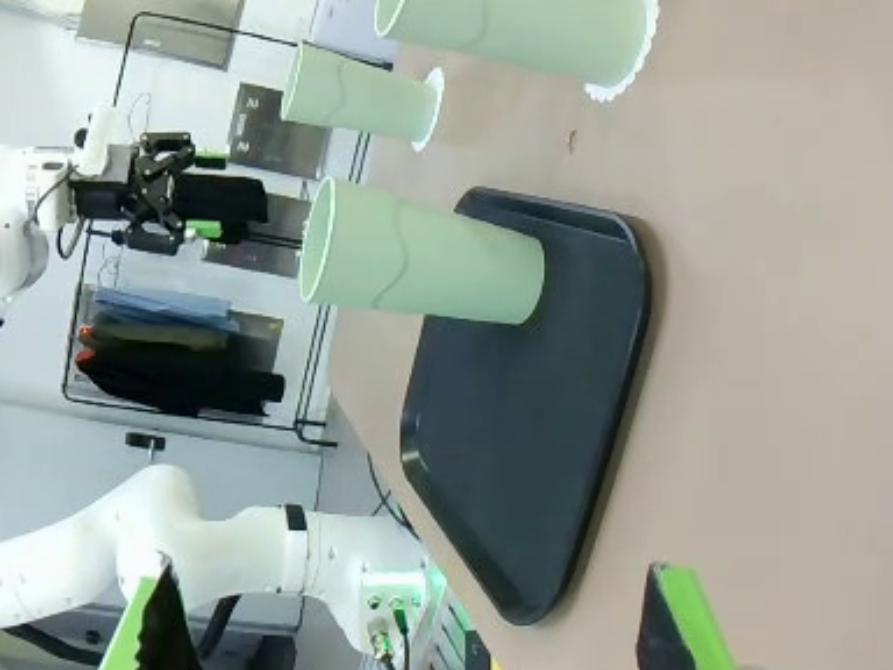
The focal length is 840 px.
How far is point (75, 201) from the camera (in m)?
0.857
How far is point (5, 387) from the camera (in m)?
4.072
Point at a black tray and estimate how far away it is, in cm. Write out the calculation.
Location: (515, 408)
Edges: (469, 567), (568, 205)
Size in the image = √((568 − 469)² + (567 − 205)²) = 375 px
Actual size ≈ 26.6 cm
Depth = focal length × actual size ÷ size in the image = 840 × 26.6 ÷ 375 = 59.6 cm
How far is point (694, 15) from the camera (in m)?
0.444
